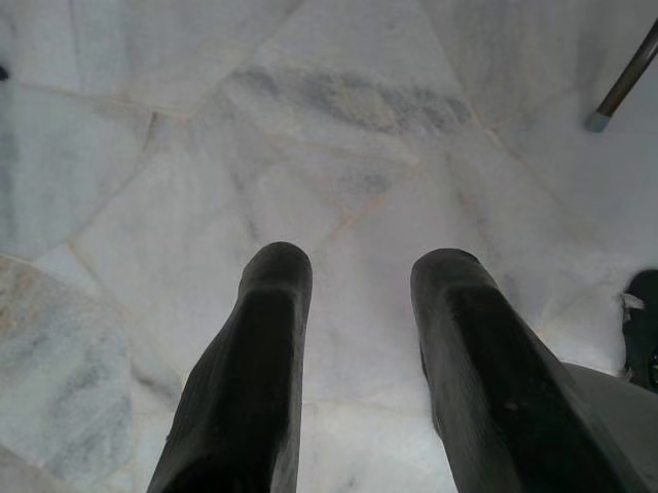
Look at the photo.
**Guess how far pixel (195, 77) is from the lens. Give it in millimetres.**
approx. 645 mm

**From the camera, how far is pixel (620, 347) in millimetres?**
approx. 552 mm

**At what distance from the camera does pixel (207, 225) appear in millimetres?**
approx. 643 mm

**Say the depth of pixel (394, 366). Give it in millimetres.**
approx. 597 mm

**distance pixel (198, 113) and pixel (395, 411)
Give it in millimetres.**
approx. 534 mm

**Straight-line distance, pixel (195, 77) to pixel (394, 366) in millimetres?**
approx. 528 mm

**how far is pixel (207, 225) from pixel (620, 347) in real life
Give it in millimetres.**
approx. 607 mm

